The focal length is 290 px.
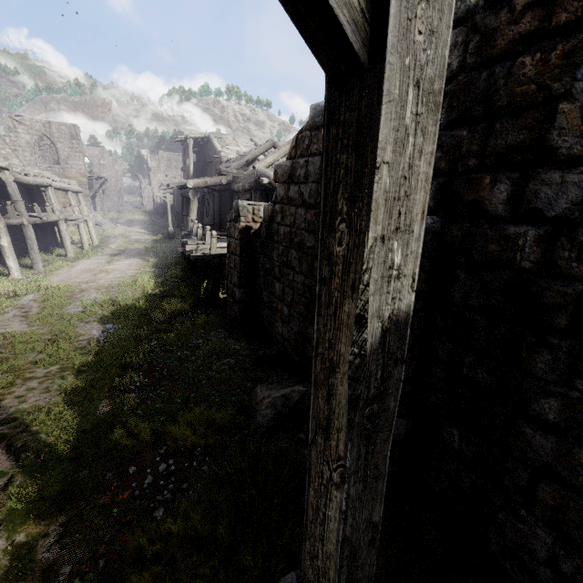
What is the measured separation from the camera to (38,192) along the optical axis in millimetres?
22328

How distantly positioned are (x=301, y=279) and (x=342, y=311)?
4513mm

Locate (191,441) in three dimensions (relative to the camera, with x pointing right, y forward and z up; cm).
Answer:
(-145, 425, -218)

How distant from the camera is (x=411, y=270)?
3.67ft

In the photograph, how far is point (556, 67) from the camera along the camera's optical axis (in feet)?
6.75

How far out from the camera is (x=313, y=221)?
5.04m

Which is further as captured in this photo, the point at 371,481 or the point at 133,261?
the point at 133,261

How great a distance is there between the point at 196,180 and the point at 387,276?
54.9 feet

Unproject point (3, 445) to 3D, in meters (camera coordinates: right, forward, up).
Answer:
(-3.99, 4.04, -2.14)

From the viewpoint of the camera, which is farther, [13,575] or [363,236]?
[13,575]

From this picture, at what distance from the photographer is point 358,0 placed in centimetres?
83

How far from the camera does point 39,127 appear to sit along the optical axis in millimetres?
29656

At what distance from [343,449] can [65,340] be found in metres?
8.27

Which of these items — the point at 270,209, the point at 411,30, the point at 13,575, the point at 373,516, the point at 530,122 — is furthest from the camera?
the point at 270,209

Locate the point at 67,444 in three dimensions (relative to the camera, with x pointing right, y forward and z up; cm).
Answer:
(-320, 417, -218)

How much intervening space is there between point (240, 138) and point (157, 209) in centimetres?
3101

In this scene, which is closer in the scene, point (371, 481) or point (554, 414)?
point (371, 481)

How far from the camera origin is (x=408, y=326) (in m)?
1.19

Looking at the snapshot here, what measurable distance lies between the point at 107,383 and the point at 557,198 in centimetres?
695

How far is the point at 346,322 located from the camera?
111cm

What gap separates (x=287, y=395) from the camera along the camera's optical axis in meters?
5.04

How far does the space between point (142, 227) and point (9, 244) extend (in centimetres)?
2675

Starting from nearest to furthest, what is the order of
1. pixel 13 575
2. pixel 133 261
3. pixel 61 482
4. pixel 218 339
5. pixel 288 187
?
pixel 13 575, pixel 61 482, pixel 288 187, pixel 218 339, pixel 133 261
